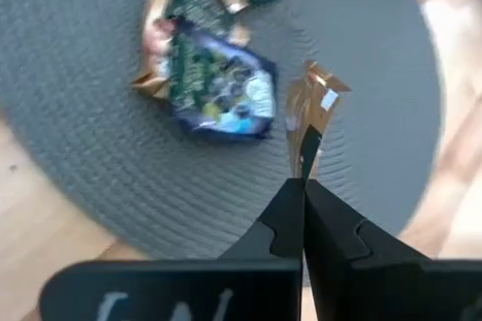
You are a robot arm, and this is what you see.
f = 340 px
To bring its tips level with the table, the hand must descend 9 centimeters.
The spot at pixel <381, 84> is 0 centimeters above the table.
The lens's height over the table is 18 centimeters.
